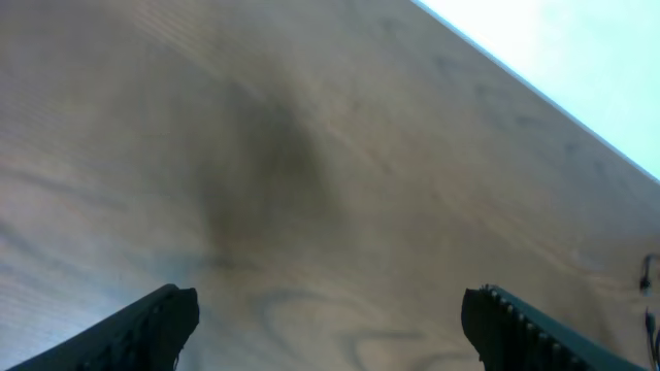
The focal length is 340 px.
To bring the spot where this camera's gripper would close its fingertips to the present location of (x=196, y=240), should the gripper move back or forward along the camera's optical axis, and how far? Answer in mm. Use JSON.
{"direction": "forward", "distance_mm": 238}

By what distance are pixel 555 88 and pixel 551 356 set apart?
0.749 metres

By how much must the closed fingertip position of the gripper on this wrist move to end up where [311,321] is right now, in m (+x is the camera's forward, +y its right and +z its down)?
(0.262, -0.020, 0.110)

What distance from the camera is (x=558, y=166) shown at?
2.036 feet

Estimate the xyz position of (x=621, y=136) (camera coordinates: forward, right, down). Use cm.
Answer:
(70.6, 61.7, -10.6)

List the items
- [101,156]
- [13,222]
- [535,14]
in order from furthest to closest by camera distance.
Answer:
[535,14], [101,156], [13,222]

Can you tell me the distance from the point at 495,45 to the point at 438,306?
49.1 cm

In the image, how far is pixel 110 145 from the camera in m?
0.326

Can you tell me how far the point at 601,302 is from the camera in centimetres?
55.9

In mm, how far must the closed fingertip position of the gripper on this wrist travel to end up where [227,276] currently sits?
268

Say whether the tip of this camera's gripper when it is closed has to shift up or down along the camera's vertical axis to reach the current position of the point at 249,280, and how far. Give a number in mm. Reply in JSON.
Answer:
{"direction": "down", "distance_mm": 63}

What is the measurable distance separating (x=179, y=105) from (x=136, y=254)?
6.39 inches

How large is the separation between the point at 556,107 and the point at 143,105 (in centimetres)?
73.6

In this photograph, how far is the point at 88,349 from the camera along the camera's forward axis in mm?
61

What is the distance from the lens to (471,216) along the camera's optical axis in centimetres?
49.4

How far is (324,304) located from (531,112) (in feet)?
1.784

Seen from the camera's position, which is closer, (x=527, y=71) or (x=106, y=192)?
(x=106, y=192)

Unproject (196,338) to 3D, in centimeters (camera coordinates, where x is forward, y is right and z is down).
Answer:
(31.0, -12.6, 14.2)

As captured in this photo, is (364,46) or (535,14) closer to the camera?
(364,46)

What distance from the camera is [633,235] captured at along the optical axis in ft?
2.155

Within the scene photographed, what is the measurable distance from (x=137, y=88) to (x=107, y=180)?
4.16 inches

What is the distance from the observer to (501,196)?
20.99 inches

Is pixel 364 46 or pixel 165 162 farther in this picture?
pixel 364 46

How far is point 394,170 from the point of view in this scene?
460 mm

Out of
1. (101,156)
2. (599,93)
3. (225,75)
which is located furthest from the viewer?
(599,93)

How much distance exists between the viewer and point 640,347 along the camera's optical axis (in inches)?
22.24

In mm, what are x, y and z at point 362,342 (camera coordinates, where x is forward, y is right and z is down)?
(372, 34, 175)
